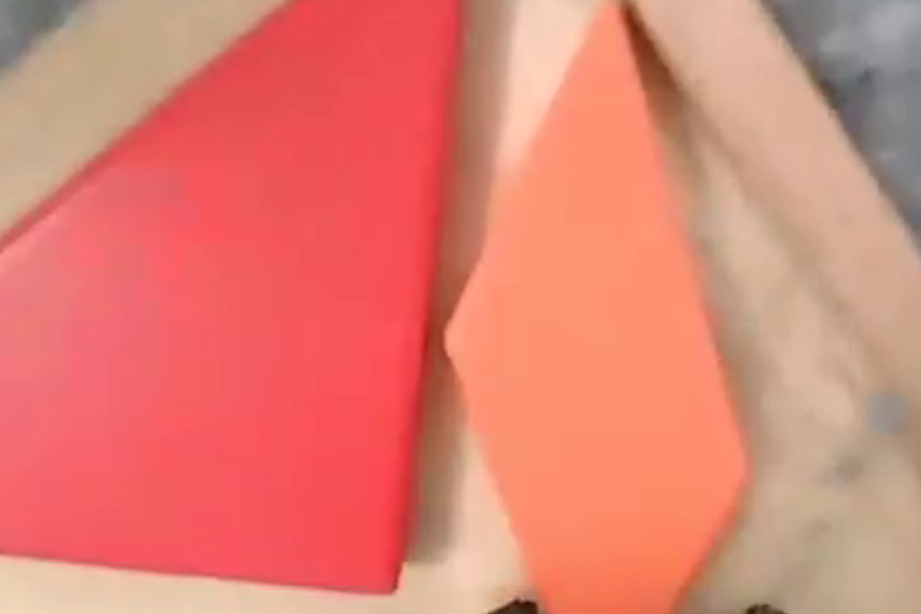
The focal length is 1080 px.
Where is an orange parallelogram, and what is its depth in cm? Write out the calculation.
Location: (598, 424)
Endpoints: (467, 408), (713, 334)
Size in the image = sqrt((713 - 467)^2 + (408 - 334)^2) = 257 px
True size ≈ 2.7 cm
Distance from the camera = focal length * true size / size in the image = 1080 * 2.7 / 257 = 11.3 cm
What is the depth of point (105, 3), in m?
0.099
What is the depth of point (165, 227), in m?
0.104
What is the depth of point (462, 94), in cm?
10.9
